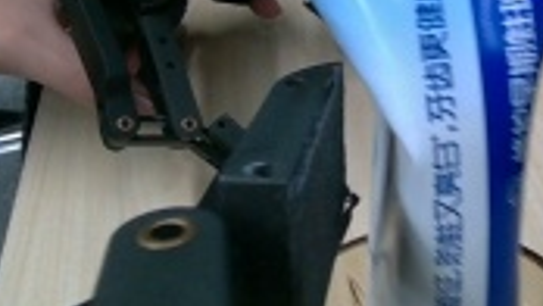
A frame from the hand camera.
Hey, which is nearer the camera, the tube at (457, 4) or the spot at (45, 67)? the tube at (457, 4)
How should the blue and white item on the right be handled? It should be gripped gently, as squeezing it hard could deform it or force out its contents.
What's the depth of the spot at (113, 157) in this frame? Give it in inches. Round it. 13 inches
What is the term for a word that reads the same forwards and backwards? A palindrome
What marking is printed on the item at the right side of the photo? Blue Chinese characters
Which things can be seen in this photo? A toothpaste tube, black gripper parts, part of a hand and a wooden surface
